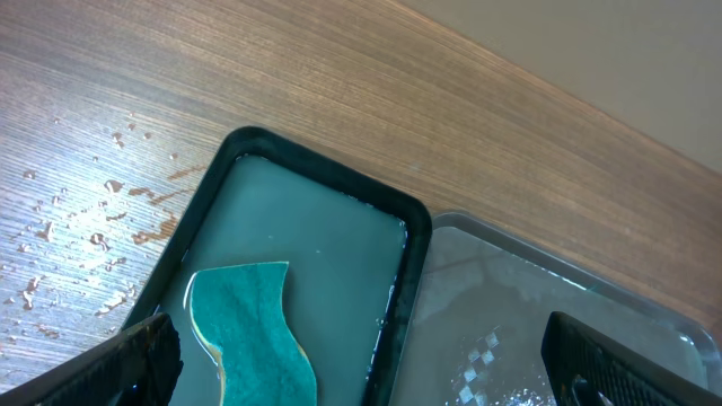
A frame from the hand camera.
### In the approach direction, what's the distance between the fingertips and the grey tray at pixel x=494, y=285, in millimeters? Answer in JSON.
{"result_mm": 221}

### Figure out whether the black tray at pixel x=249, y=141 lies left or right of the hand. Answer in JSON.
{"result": "left"}

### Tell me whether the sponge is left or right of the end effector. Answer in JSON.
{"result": "left"}

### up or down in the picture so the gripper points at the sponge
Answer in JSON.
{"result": "down"}

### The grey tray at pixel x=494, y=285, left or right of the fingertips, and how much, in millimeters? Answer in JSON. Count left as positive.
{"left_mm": -133}

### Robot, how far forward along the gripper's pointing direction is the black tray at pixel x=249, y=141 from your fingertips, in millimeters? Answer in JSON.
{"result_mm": 226}

